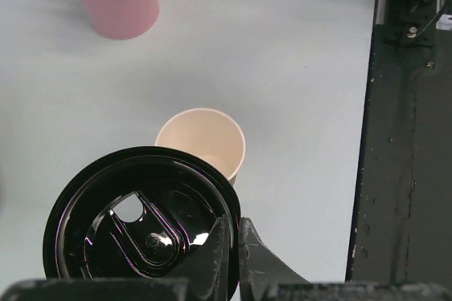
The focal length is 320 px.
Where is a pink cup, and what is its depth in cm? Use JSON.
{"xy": [120, 17], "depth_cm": 42.0}
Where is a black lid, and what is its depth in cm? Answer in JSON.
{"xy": [181, 193], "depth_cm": 16.7}
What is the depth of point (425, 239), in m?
0.36
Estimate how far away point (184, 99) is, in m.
0.42
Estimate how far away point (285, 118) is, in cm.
41.2
